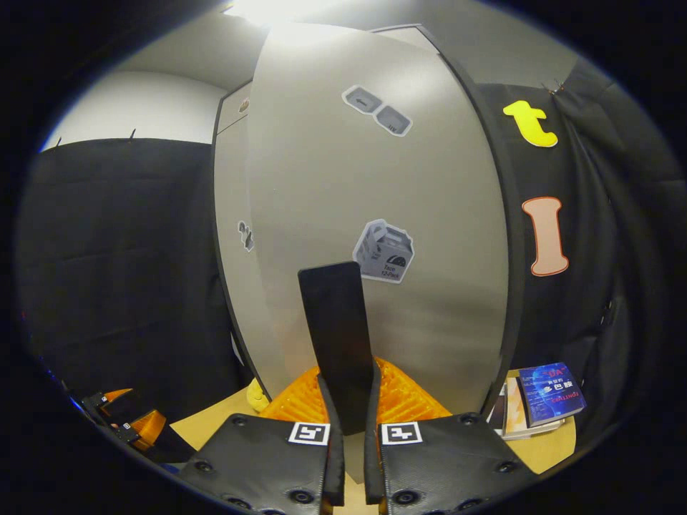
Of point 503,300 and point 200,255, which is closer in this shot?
point 503,300

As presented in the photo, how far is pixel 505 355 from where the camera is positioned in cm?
11.5

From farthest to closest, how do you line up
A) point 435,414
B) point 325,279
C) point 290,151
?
point 290,151, point 325,279, point 435,414

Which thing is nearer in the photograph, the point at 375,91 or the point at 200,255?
the point at 375,91

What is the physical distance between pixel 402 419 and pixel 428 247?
0.105 metres

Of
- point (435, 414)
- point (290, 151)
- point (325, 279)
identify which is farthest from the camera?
point (290, 151)

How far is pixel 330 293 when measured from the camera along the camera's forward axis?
0.109 m

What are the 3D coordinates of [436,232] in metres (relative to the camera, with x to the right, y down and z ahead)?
(0.054, -0.017, 0.127)

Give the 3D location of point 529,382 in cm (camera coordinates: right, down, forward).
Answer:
(24.9, 19.1, 18.7)

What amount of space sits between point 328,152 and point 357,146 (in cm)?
2.0

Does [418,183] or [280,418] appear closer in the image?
[280,418]

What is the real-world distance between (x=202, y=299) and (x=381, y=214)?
667mm

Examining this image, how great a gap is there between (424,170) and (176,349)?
0.750 metres

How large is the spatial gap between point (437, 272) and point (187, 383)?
2.610 ft

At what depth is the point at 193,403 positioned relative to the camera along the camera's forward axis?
50.2 centimetres

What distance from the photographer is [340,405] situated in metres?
0.106

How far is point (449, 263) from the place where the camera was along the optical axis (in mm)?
127

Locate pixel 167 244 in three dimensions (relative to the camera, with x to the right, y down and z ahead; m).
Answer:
(-0.514, -0.045, 0.523)

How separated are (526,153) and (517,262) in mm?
354

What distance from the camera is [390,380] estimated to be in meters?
0.102

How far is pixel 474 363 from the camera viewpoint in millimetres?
125

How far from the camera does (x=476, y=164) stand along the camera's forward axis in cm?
11.3

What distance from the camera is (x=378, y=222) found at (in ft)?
0.447
